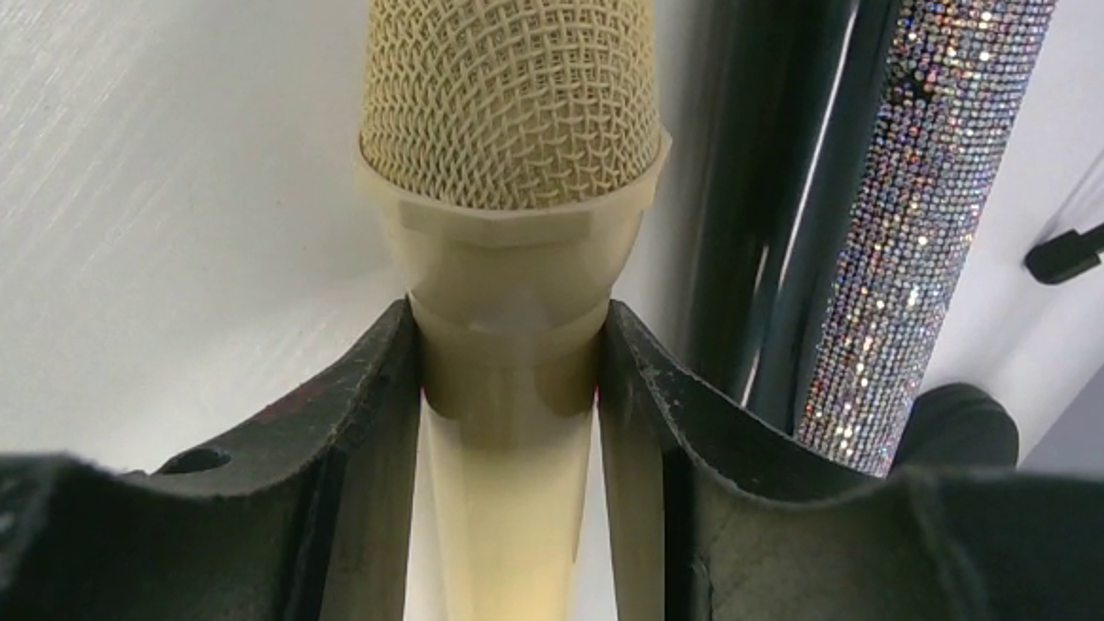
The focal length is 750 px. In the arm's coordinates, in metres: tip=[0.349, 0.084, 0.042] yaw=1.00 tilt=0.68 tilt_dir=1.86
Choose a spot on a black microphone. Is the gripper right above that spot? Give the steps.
Black microphone: pixel (819, 95)
Spot straight below the gripper: (515, 315)
Offset right in the picture ≈ 0.062 m
Offset up in the picture ≈ 0.042 m
Picture right, in the arm's axes = (cos(yaw), sin(yaw)) = (cos(1.00), sin(1.00)) = (0.540, 0.841)
Picture up, in the arm's axes = (-sin(yaw), cos(yaw)) = (-0.841, 0.540)
Move = offset right · picture right + offset up · picture up = 0.062 · (0.540, 0.841) + 0.042 · (-0.841, 0.540) = (-0.002, 0.075) m
New position = tip + move = (0.349, 0.084) + (-0.002, 0.075) = (0.347, 0.159) m
Length of the move = √((-0.002)² + 0.075²) = 0.075 m
Lined up (within 0.02 m)? 0.075 ≥ 0.02, so no
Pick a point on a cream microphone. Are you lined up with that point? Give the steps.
Cream microphone: pixel (512, 95)
Spot straight below the gripper: (515, 315)
Offset right in the picture ≈ -0.015 m
Offset up in the picture ≈ 0.051 m
Picture right, in the arm's axes = (cos(yaw), sin(yaw)) = (cos(1.00), sin(1.00)) = (0.540, 0.841)
Picture up, in the arm's axes = (-sin(yaw), cos(yaw)) = (-0.841, 0.540)
Move = offset right · picture right + offset up · picture up = -0.015 · (0.540, 0.841) + 0.051 · (-0.841, 0.540) = (-0.051, 0.015) m
New position = tip + move = (0.349, 0.084) + (-0.051, 0.015) = (0.298, 0.099) m
Length of the move = √((-0.051)² + 0.015²) = 0.053 m
Lined up (within 0.02 m)? 0.053 ≥ 0.02, so no
